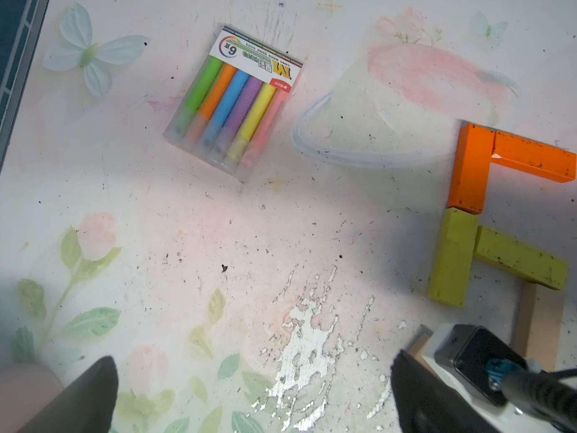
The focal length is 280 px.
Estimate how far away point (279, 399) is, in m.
0.265
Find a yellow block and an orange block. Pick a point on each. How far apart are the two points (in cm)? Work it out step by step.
Yellow block: at (532, 264), depth ~ 28.1 cm
Orange block: at (538, 158), depth ~ 30.2 cm
Offset across the image ~ 10.5 cm
Depth offset = 30.2 - 28.1 = 2.1 cm
Straight-line distance = sqrt(offset across the image**2 + depth offset**2) = sqrt(10.5**2 + 2.1**2) = 10.7 cm
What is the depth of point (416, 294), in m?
0.285
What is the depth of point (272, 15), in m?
0.339
